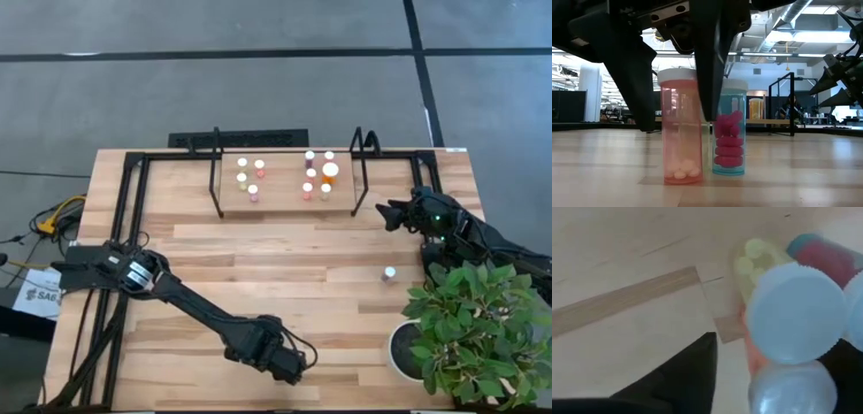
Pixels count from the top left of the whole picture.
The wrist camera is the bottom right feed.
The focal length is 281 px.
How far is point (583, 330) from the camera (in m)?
0.124
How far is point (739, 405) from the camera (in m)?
0.158
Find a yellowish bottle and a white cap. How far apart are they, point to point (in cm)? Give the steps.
Yellowish bottle: pixel (796, 314), depth ≈ 6.8 cm
White cap: pixel (792, 395), depth ≈ 7.6 cm
Gap in the image plane ≈ 2.3 cm
Depth gap = 7.6 - 6.8 = 0.8 cm
Total distance = √(gap in the image plane² + depth gap²) = √(2.3² + 0.8²) = 2.4 cm
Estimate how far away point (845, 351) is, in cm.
8.5
